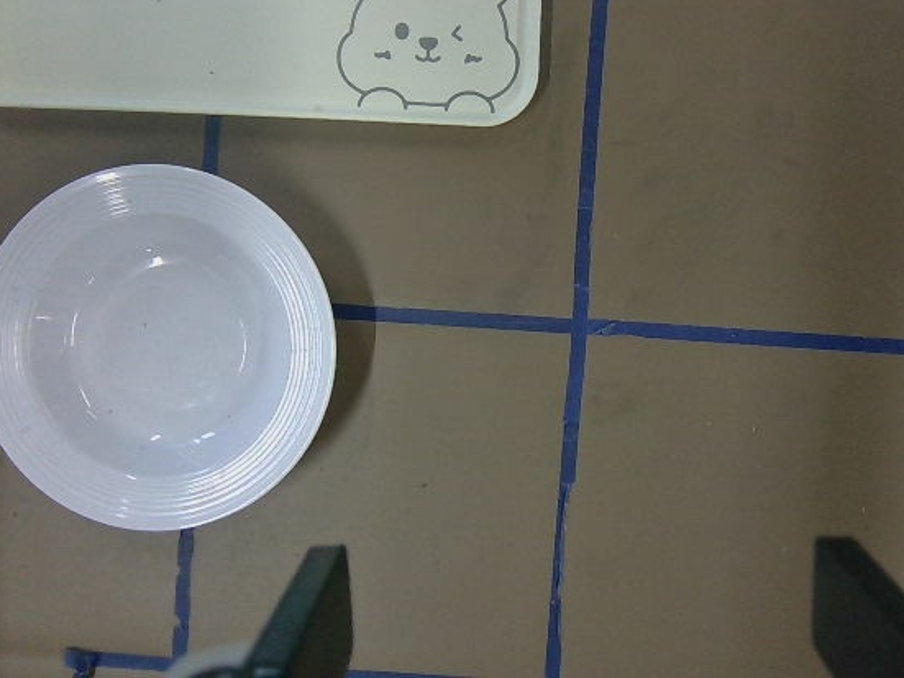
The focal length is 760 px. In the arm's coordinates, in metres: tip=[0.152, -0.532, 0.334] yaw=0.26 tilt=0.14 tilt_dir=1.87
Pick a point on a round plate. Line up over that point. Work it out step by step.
Round plate: at (156, 345)
Where the gripper would land: (544, 396)
Gap right in the picture ≈ -0.250 m
Gap up in the picture ≈ 0.037 m
Picture right, in the arm's axes = (cos(yaw), sin(yaw)) = (cos(0.26), sin(0.26)) = (0.966, 0.257)
Picture up, in the arm's axes = (-sin(yaw), cos(yaw)) = (-0.257, 0.966)
Move = gap right × picture right + gap up × picture up = -0.250 × (0.966, 0.257) + 0.037 × (-0.257, 0.966) = (-0.251, -0.029) m
Goal = tip + move = (0.152, -0.532) + (-0.251, -0.029) = (-0.099, -0.561) m
Length of the move = √((-0.251)² + (-0.029)²) = 0.253 m
Lined up already (within 0.02 m)? 0.253 ≥ 0.02, so no
